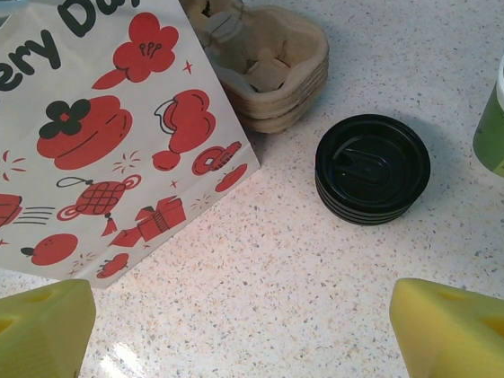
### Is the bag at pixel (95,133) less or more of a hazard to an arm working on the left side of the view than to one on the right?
More

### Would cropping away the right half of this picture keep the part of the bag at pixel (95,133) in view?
Yes

